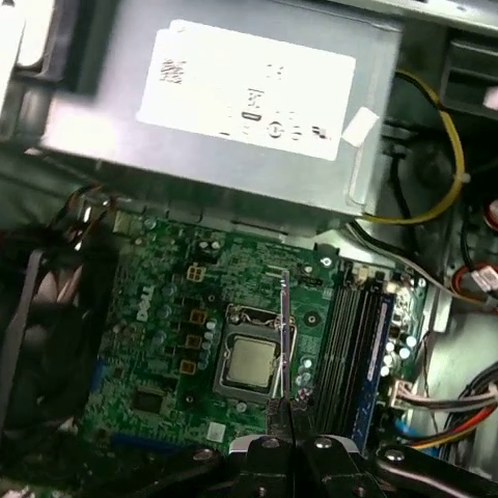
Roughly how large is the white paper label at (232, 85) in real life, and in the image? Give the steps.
Physical size ≈ 7.9 cm
Edges: (149, 68), (346, 110)
Apparent size = √((346 - 149)² + (110 - 68)²) = 201 px
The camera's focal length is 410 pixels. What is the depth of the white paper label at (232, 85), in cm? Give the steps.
Depth = focal length × physical size / apparent size = 410 × 7.9 / 201 = 16.1 cm
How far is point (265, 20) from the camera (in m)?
0.16
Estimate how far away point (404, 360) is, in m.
0.30
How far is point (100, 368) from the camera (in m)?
0.30
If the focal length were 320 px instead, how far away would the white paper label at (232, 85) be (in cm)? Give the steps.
Depth = focal length × physical size / apparent size = 320 × 7.9 / 201 = 12.6 cm
